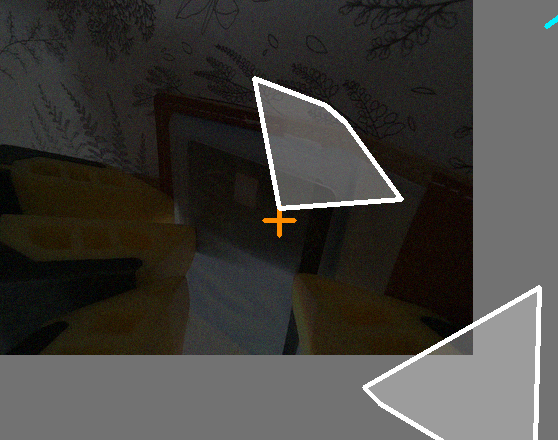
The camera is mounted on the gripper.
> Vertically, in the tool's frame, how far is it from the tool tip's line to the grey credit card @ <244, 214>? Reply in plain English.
It's 2 cm up.
